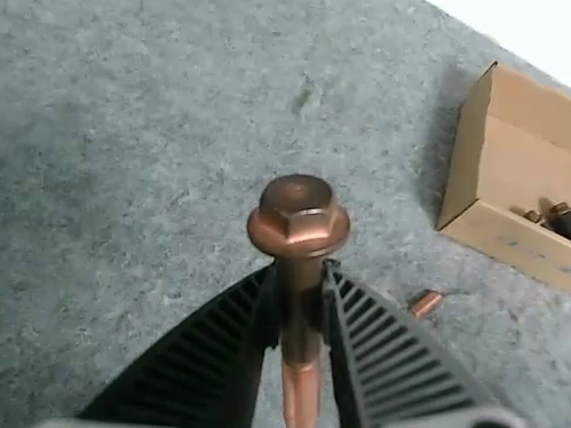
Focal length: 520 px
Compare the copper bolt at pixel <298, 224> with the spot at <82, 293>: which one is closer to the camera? The copper bolt at pixel <298, 224>.
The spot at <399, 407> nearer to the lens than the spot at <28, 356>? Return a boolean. True
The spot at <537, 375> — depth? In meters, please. Around 0.334 m.
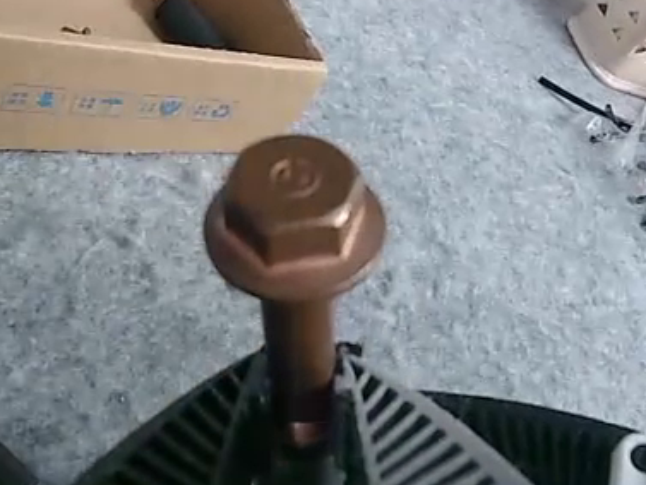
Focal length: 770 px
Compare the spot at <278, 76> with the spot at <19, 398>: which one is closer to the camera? The spot at <19, 398>.
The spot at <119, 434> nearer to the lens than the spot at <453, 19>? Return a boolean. True
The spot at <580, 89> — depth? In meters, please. Around 0.547 m.
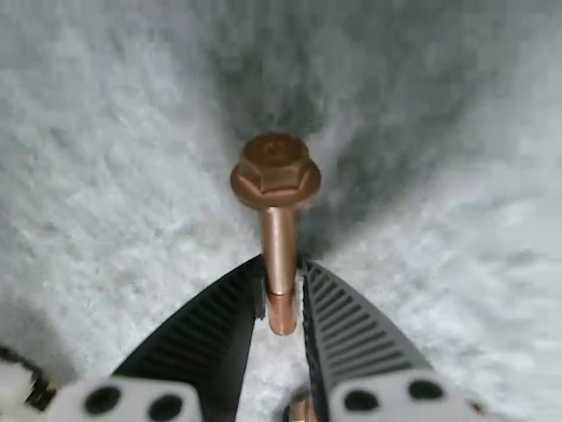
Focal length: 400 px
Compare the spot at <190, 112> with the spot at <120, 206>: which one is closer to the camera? The spot at <190, 112>.
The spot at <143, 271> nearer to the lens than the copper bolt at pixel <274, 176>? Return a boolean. False
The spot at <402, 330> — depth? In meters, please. Around 0.137 m.
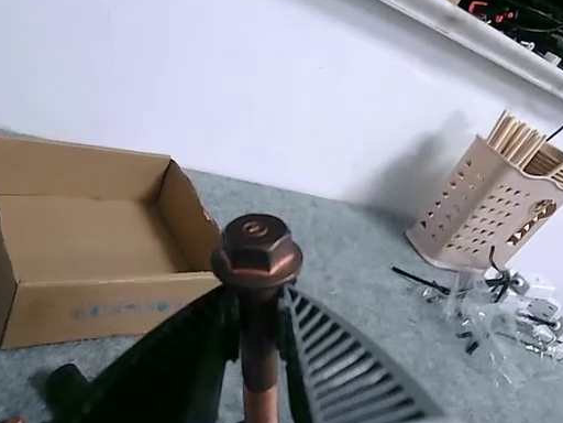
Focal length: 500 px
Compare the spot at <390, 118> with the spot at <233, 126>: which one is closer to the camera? The spot at <233, 126>.
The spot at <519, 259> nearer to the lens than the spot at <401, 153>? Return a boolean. False
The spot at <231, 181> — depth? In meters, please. Around 0.564 m.
